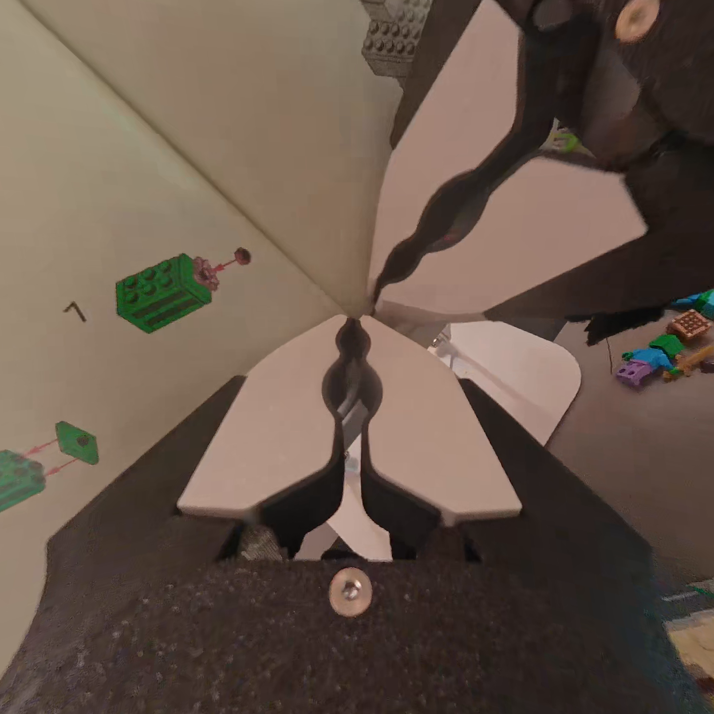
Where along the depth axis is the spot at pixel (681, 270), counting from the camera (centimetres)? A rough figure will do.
About 7 centimetres.
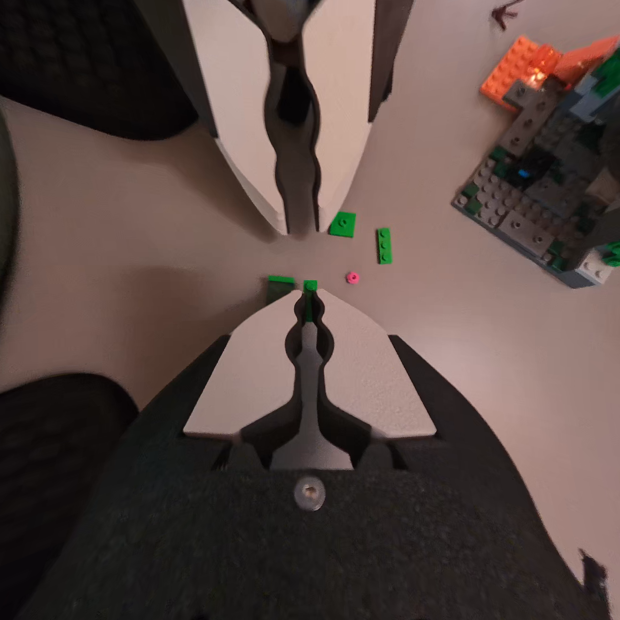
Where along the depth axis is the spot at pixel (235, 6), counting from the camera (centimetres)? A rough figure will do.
About 9 centimetres.
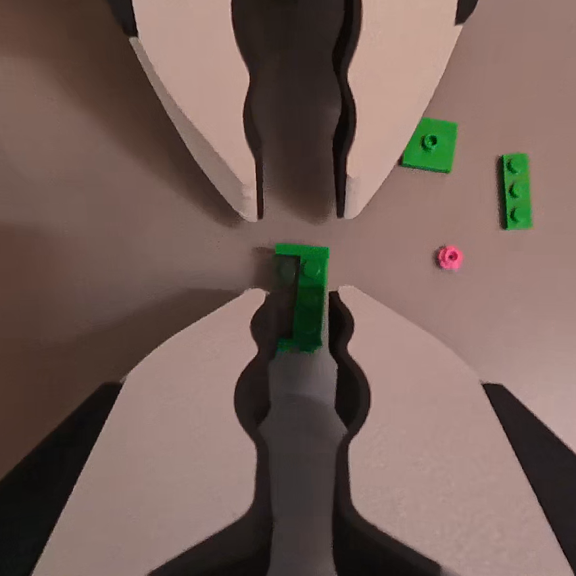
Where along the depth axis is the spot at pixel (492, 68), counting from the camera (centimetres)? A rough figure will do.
About 18 centimetres.
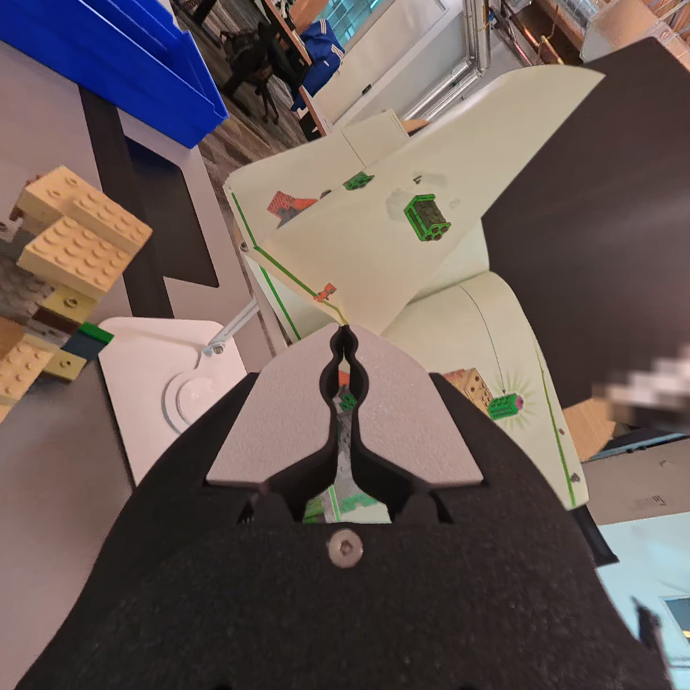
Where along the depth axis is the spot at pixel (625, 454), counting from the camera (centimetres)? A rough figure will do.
About 443 centimetres.
